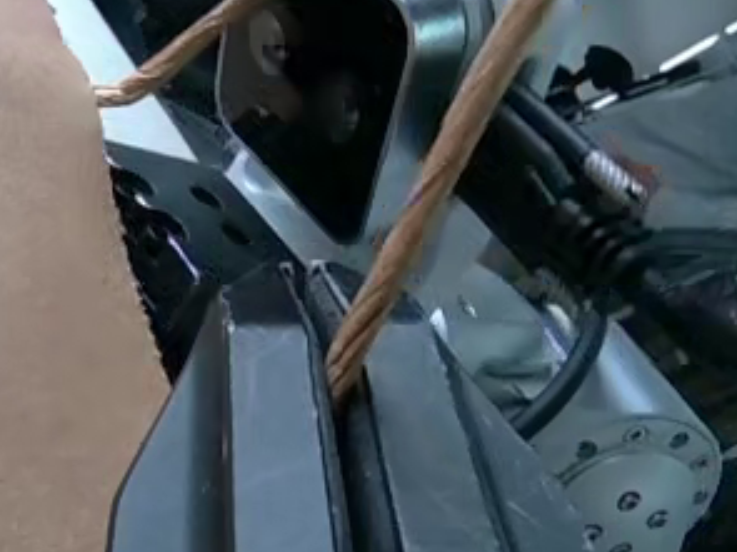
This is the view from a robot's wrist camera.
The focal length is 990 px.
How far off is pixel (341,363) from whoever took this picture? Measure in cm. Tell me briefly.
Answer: Approximately 8 cm.
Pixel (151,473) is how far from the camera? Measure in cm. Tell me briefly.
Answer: 7 cm, roughly.
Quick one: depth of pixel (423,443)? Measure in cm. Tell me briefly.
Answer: Roughly 7 cm from the viewpoint.
